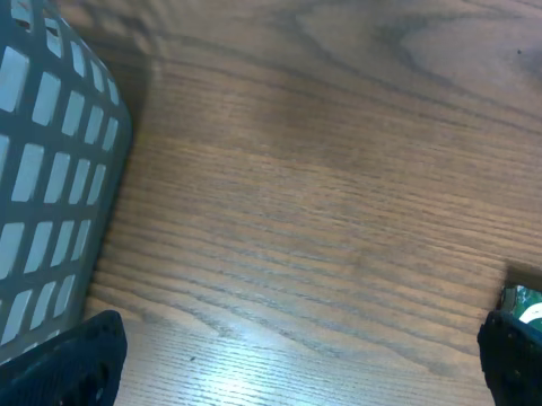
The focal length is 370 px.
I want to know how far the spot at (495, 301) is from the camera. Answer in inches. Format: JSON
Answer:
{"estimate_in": 10.3}
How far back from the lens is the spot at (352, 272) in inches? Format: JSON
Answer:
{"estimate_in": 10.8}
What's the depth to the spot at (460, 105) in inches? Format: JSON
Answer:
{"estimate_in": 10.8}
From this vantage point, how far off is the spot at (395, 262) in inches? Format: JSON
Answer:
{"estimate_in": 10.7}
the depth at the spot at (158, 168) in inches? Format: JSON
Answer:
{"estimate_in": 11.5}
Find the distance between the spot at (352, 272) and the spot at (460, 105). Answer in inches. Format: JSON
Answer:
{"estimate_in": 6.1}
